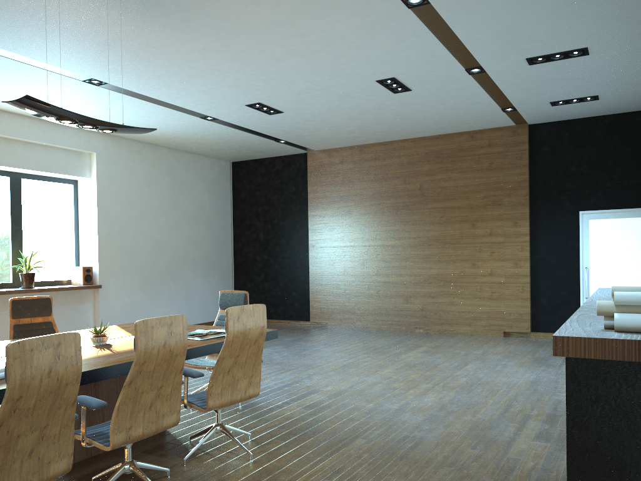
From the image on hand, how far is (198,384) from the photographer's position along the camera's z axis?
6469 mm

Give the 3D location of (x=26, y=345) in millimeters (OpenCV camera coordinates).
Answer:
(-1273, 343, 2402)

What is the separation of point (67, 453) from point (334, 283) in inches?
349

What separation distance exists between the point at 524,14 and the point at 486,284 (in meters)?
5.54

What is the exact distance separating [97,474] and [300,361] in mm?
4209

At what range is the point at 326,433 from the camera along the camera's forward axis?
15.1 feet

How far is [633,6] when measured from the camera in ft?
16.7

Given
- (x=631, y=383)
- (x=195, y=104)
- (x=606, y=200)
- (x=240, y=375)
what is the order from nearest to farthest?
(x=631, y=383) < (x=240, y=375) < (x=195, y=104) < (x=606, y=200)

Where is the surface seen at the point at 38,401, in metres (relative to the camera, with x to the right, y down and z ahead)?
(-1.27, 0.61, 2.50)

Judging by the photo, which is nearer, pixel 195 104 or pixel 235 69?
pixel 235 69

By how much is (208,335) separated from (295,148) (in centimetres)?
738

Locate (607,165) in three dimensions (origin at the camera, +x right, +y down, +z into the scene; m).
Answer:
(4.69, -1.64, 9.06)

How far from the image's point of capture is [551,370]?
694 cm

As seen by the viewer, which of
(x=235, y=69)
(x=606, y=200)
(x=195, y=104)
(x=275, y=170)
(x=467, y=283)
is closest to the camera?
(x=235, y=69)

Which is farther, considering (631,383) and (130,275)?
(130,275)

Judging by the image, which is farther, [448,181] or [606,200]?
[448,181]

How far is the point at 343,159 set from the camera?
1131cm

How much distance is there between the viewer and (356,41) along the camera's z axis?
5796 millimetres

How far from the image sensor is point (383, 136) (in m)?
10.4

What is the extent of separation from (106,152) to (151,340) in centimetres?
762

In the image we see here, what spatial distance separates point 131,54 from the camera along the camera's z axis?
6.08 meters

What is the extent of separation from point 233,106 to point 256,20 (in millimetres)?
2999

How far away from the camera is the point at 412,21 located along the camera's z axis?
5340mm
